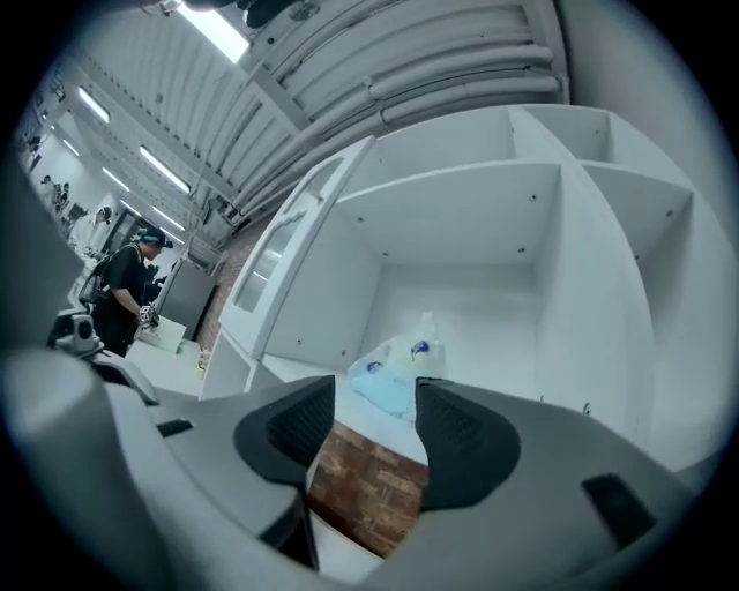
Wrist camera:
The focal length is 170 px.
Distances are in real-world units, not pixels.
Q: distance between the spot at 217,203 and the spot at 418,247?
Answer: 345.5 centimetres
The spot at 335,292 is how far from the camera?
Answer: 35.5 centimetres
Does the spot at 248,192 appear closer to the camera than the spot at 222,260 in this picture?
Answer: yes
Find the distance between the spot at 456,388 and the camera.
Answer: 7.0 centimetres
